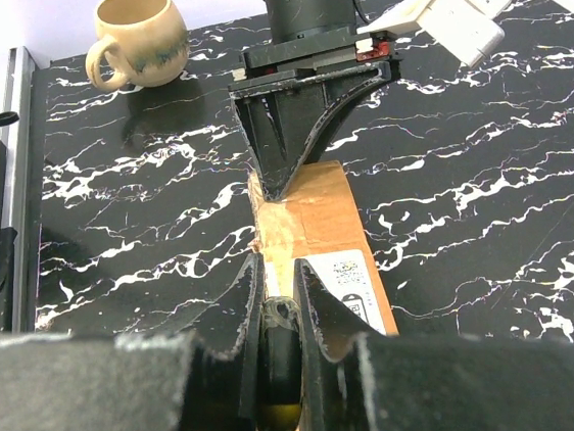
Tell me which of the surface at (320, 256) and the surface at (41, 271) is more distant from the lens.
The surface at (41, 271).

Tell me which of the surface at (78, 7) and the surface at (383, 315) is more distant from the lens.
The surface at (78, 7).

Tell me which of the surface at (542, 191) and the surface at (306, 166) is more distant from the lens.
The surface at (542, 191).

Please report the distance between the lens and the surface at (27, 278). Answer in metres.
0.347 m.

